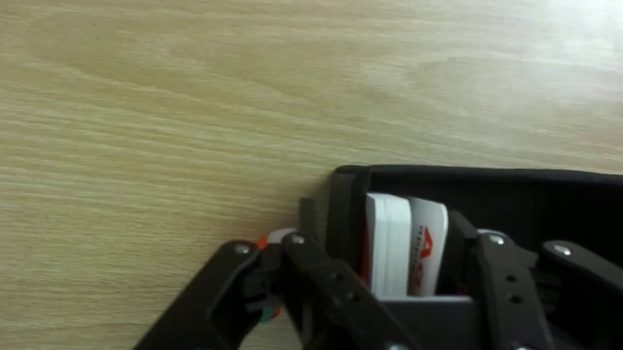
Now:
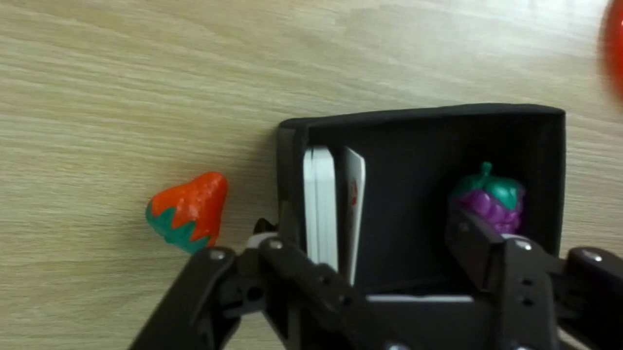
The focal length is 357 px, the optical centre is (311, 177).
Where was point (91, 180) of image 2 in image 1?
[159, 240]
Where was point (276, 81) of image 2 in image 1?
[342, 137]
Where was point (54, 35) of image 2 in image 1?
[135, 101]
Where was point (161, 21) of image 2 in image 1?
[232, 84]
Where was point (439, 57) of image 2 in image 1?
[515, 107]
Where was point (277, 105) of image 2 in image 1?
[344, 162]
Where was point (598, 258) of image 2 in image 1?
on the gripper
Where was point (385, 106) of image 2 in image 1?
[457, 160]
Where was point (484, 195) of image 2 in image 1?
hidden
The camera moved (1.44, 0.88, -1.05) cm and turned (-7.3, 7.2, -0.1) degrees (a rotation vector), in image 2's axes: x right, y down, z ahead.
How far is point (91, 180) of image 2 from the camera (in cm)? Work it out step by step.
Same point in image 1: (159, 240)
Lens distortion: small
With the camera's turn undone = (159, 240) rotated by (7.3, -7.2, 0.1) degrees = (105, 196)
Parallax in y = 196 - 180 = 16 px
Pixels from centre = 196 - 177 = 19 px
Depth = (focal length × move down - pixels from centre × move ahead) / parallax = (357 × 0.88 - 19 × (-1.05)) / 16 = (314.16 - (-19.95)) / 16 = 334.11 / 16 = 20.9 cm
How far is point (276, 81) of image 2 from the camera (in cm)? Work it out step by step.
Same point in image 1: (342, 137)
Lens distortion: small
With the camera's turn undone = (342, 137) rotated by (7.3, -7.2, 0.1) degrees = (297, 90)
Parallax in x = 297 - 276 = 21 px
Pixels from centre = 297 - 311 = -14 px
Depth = (focal length × move right - pixels from centre × move ahead) / parallax = (357 × 1.44 - (-14) × (-1.05)) / 21 = (514.08 - 14.7) / 21 = 499.38 / 21 = 23.8 cm
